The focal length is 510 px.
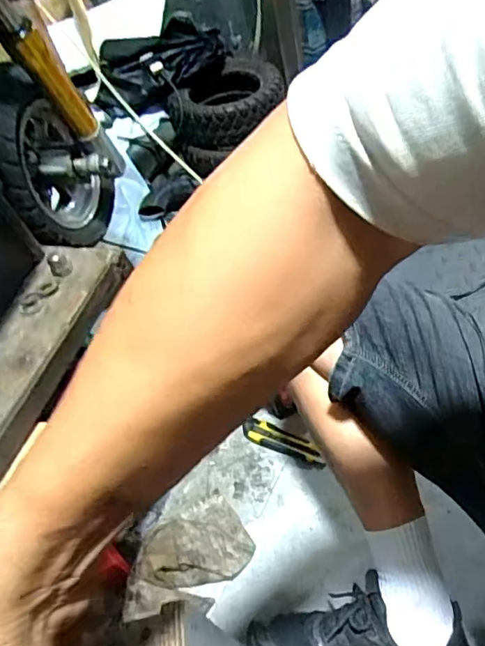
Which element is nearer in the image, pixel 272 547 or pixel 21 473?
pixel 21 473

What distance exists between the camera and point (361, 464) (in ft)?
1.81

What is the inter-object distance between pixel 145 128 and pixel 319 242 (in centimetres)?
113.2

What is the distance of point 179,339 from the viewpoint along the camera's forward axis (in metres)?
0.22

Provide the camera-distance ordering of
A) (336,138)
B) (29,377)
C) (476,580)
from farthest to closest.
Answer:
(476,580) > (29,377) > (336,138)

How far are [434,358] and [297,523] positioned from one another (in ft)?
1.27

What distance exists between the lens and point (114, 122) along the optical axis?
126.3cm

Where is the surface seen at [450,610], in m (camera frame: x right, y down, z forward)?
(0.238, 0.331, 0.514)

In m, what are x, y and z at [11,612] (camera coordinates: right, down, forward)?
(-0.100, 0.133, 0.245)

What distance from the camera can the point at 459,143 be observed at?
6.66 inches

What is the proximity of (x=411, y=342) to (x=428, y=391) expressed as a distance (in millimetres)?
54

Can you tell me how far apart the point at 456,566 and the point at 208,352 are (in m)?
0.62

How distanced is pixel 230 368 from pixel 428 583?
0.48 m

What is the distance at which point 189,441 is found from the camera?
24.4cm

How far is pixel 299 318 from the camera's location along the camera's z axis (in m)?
0.22

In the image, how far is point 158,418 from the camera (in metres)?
0.23

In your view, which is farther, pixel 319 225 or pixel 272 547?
pixel 272 547

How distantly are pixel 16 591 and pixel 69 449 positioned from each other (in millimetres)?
72

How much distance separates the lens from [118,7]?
4.603ft

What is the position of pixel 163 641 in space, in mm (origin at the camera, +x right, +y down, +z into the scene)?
(-58, 251, 395)

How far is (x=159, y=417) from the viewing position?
228 millimetres

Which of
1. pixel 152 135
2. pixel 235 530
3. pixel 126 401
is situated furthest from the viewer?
pixel 152 135
